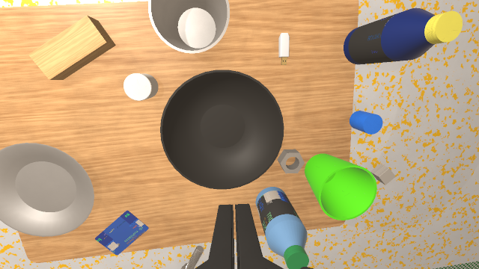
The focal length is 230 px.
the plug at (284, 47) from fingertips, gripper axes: Right: 0.084 metres, up: 0.110 metres, forward: 0.278 metres.
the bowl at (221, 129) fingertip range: 0.282 metres.
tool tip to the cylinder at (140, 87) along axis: 0.238 metres.
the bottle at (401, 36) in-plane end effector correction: Right: 0.201 metres, up: 0.112 metres.
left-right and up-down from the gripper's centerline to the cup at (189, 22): Left: 0.062 metres, up: 0.145 metres.
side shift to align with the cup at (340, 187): Right: 0.195 metres.
